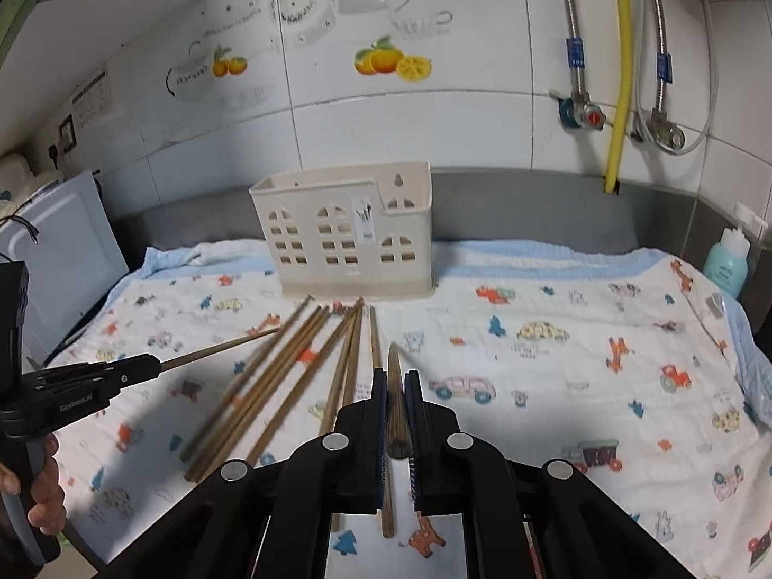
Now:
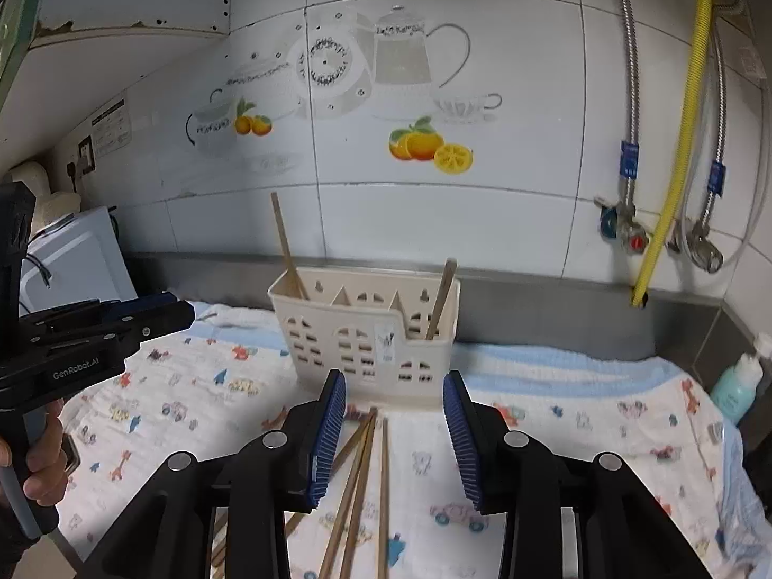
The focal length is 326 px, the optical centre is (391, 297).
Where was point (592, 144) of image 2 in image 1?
[539, 46]
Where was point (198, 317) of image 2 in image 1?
[182, 262]
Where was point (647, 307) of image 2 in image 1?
[622, 196]
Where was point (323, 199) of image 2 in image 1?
[297, 121]
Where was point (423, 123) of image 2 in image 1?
[383, 42]
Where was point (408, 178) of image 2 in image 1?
[374, 89]
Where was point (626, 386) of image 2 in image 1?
[614, 271]
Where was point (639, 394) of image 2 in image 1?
[630, 277]
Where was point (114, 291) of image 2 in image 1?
[99, 250]
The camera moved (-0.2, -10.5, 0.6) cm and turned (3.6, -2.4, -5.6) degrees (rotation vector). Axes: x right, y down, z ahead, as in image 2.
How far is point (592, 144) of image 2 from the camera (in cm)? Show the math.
Same point in image 1: (539, 46)
Lens distortion: too large to triangulate
Estimated depth: about 29.6 cm
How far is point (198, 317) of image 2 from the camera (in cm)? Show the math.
Same point in image 1: (182, 262)
Lens distortion: too large to triangulate
Estimated depth: about 52.1 cm
